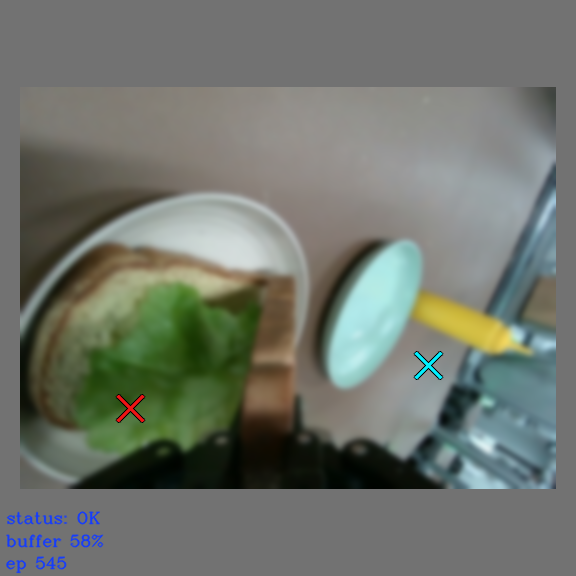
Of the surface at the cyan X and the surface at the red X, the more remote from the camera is the surface at the cyan X.
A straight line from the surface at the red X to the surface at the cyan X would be 814 mm long.
